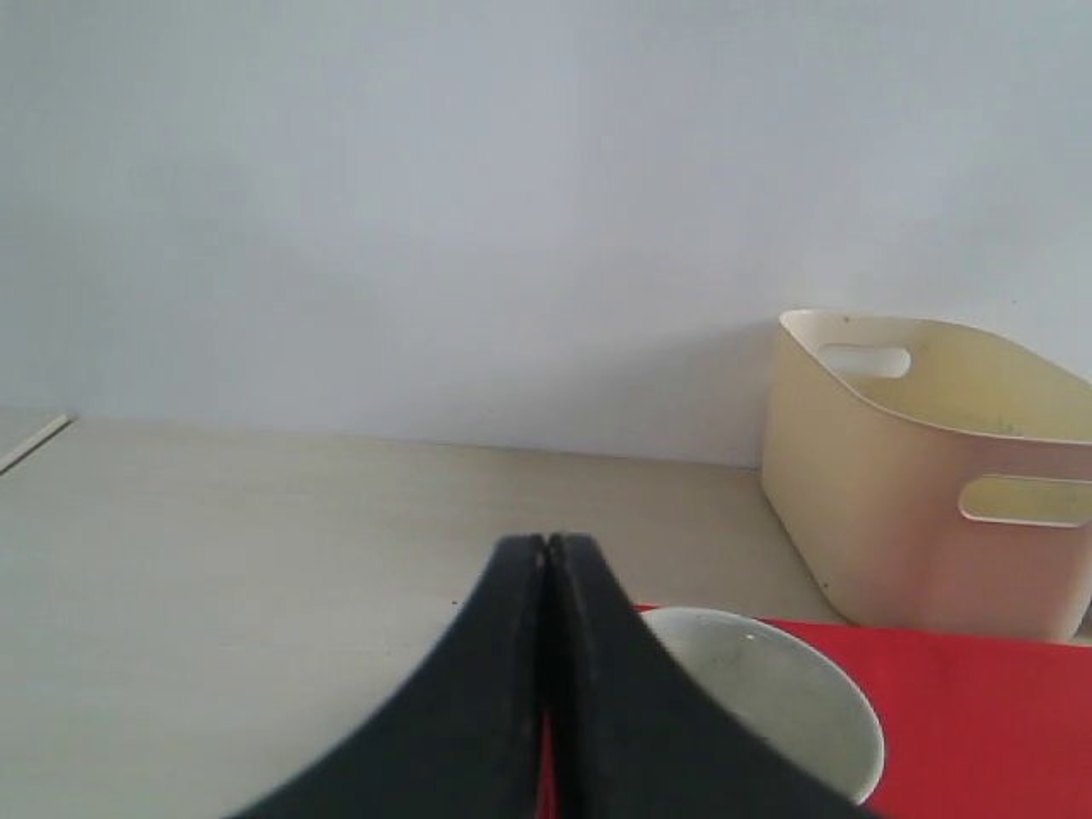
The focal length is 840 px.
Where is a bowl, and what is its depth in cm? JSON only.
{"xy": [768, 710], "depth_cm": 37.4}
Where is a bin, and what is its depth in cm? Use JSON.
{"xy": [930, 470], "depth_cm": 46.5}
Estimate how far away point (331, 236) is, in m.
0.652
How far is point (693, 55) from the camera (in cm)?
59.6
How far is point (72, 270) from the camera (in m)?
0.663
